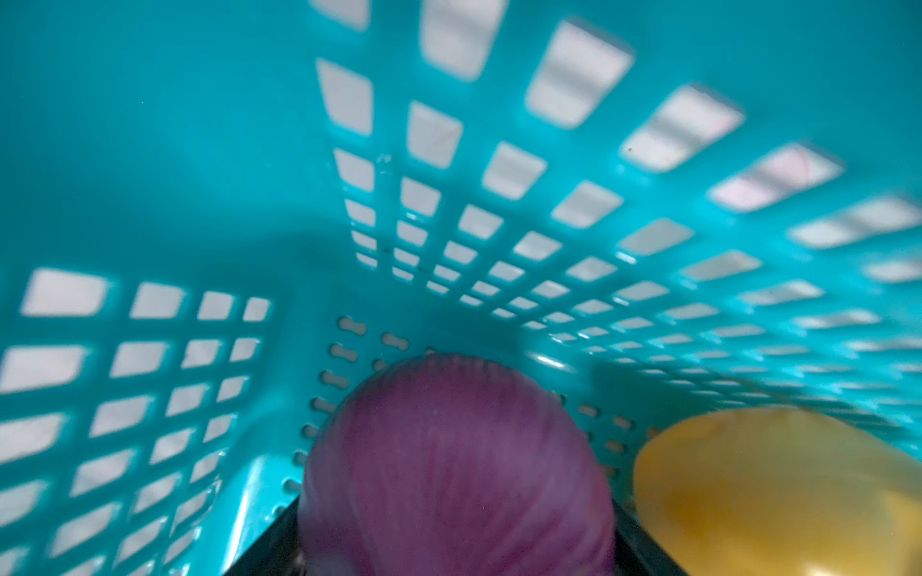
Question: Fingertips to the onion @ x=460, y=463, what's the distance?
A. 1.8 cm
B. 0.4 cm
C. 3.9 cm
D. 0.9 cm
Answer: C

